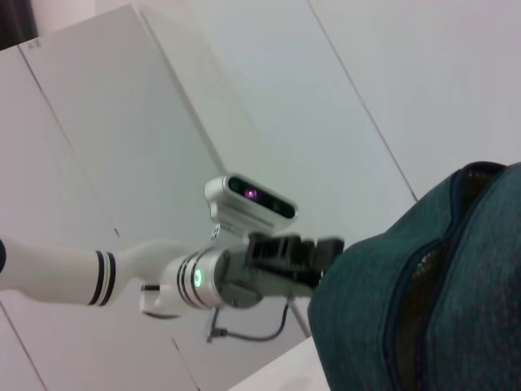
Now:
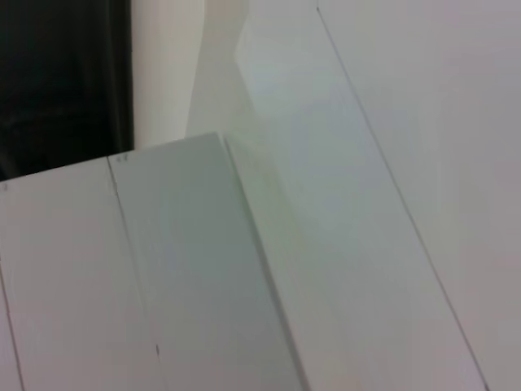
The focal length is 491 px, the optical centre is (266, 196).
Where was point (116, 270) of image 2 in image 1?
[54, 160]
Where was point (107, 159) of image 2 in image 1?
[19, 47]
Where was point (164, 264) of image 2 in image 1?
[102, 149]
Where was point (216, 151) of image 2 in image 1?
[134, 24]
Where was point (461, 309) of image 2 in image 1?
[383, 129]
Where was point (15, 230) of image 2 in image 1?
out of view
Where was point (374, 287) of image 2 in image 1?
[308, 129]
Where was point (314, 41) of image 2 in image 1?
out of view
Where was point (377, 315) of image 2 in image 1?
[313, 155]
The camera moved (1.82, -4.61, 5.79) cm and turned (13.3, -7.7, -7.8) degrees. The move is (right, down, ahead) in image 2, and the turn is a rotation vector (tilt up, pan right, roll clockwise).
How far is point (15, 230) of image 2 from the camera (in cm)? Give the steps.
In image 1: out of view, so can't triangulate
Depth ≈ 144.9 cm
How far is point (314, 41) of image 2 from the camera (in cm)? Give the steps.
In image 1: out of view, so can't triangulate
Depth ≈ 76.9 cm
